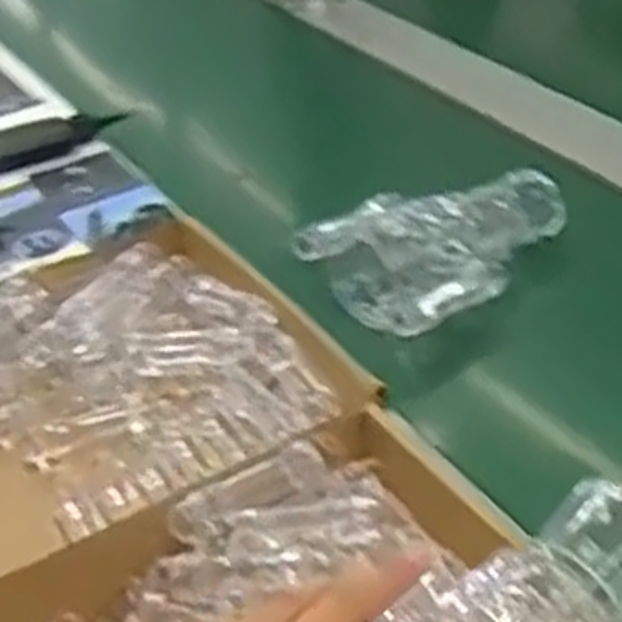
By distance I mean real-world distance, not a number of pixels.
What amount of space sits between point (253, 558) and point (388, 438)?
104mm

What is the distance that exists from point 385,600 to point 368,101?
0.980 meters

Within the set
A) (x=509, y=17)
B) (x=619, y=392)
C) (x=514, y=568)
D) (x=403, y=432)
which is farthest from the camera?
(x=509, y=17)

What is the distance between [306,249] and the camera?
84.8cm

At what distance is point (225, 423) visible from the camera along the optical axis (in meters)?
0.730

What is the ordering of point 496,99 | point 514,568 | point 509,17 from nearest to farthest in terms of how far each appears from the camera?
point 514,568
point 496,99
point 509,17

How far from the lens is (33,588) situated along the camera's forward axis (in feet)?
1.965

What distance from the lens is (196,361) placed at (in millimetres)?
778

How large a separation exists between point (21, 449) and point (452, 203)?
332 millimetres

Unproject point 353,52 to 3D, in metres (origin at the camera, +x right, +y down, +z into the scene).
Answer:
(0.050, -0.302, 1.384)

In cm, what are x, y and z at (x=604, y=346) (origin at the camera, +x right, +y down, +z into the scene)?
(22.5, 2.8, 90.4)

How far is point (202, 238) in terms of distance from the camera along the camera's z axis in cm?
85.1

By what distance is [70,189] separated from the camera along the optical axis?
1086 mm

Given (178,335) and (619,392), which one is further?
(619,392)

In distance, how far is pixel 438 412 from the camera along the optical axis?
0.770m

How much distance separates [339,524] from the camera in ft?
1.982

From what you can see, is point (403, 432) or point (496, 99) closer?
point (403, 432)

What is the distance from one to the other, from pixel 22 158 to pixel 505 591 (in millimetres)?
746

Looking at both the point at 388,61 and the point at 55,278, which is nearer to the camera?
the point at 55,278

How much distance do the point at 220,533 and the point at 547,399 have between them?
396 mm

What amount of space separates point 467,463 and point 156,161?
1.608 feet

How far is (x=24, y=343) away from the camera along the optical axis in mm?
786

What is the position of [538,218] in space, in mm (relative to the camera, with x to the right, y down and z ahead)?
(171, -69, 884)
